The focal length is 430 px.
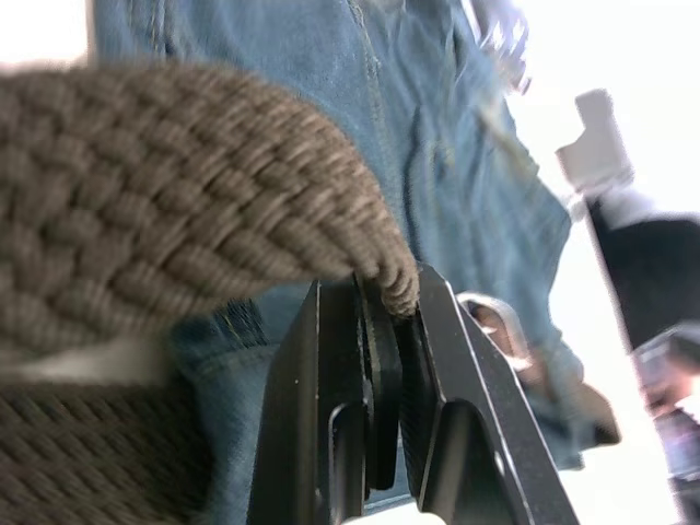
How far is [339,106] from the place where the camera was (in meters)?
0.231

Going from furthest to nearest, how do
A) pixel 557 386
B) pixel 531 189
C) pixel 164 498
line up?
pixel 531 189 > pixel 557 386 > pixel 164 498

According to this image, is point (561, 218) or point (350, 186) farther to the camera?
point (561, 218)

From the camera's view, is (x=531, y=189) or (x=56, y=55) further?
(x=531, y=189)

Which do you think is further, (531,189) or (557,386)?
(531,189)

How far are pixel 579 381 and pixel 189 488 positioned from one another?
0.925ft

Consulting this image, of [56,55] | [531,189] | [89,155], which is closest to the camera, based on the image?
[89,155]

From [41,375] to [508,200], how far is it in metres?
0.404

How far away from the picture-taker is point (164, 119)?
5.7cm

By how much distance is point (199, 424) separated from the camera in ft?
0.373

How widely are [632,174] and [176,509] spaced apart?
880mm

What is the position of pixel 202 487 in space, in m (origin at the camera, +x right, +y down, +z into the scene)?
(-0.037, 0.059, 0.110)

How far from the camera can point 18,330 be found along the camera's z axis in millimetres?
56

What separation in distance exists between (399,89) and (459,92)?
102mm

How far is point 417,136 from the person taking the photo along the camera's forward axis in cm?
28.6

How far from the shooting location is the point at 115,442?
0.330ft

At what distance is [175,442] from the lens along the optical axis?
10.9cm

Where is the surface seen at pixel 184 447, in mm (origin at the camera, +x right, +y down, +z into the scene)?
(-42, 49, 110)

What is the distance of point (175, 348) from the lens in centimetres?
11.5

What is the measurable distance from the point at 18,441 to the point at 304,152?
0.281ft

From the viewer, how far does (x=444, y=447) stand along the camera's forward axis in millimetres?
62

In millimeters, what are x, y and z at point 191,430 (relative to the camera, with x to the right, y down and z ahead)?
(-41, 45, 113)

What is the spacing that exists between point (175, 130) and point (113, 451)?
0.267 ft
